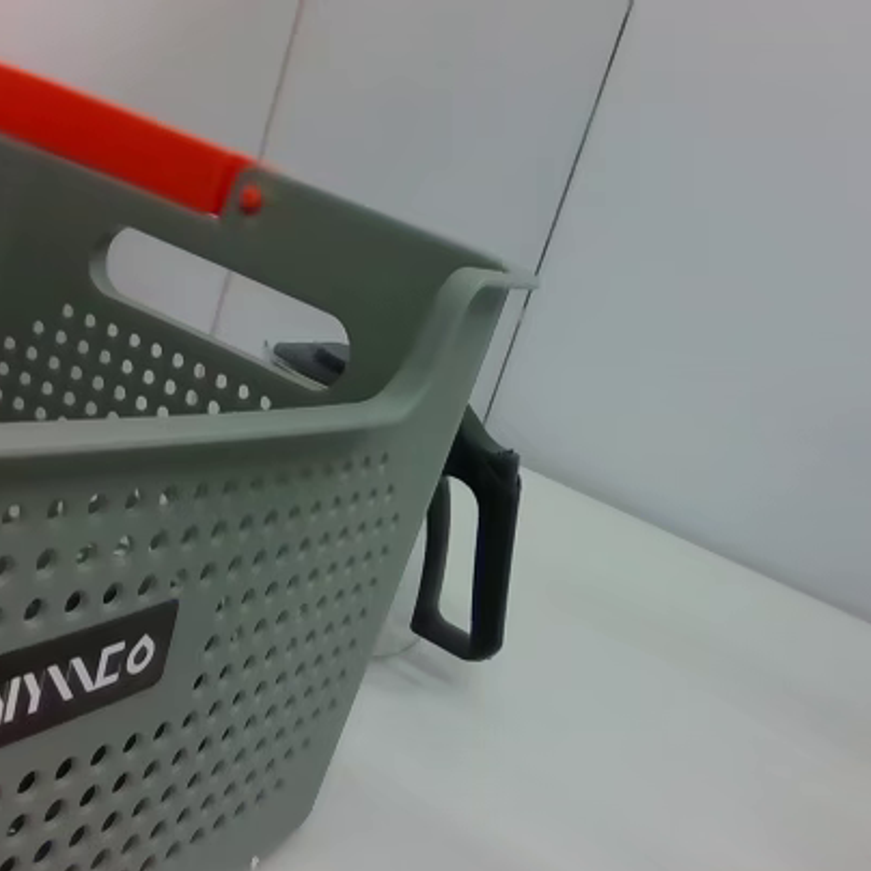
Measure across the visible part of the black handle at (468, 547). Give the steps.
Real size ≈ 9.8 cm
Edge pixels: (454, 654), (485, 432)
Apparent size = sqrt((485 - 454)^2 + (654 - 432)^2) = 224 px
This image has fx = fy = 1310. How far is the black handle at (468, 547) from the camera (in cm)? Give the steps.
Distance from the camera = focal length * real size / apparent size = 1310 * 9.8 / 224 = 57.3 cm
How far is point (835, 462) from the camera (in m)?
0.933
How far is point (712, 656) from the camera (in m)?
0.749
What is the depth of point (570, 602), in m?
0.760
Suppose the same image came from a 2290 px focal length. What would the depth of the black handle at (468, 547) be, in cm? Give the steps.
Distance from the camera = focal length * real size / apparent size = 2290 * 9.8 / 224 = 100.2 cm
